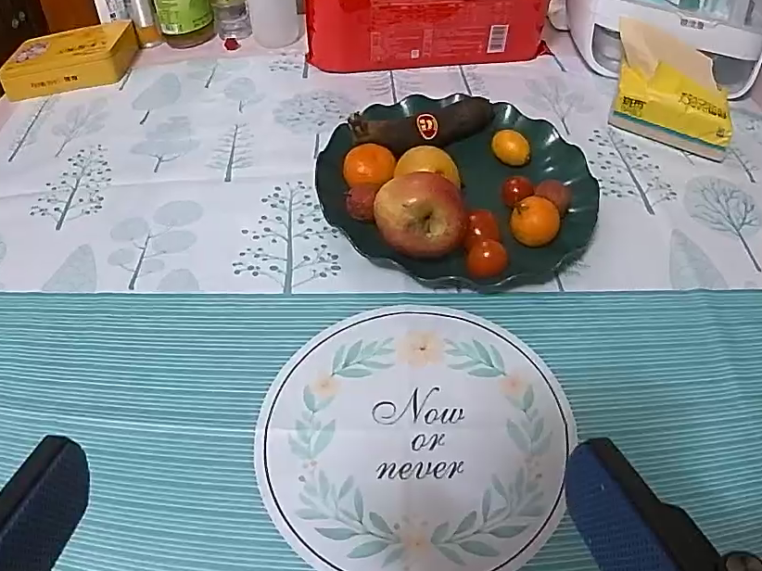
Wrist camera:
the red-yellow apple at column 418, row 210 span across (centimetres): 6.5
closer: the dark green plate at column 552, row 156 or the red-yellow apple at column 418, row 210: red-yellow apple
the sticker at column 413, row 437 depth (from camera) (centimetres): 34.2
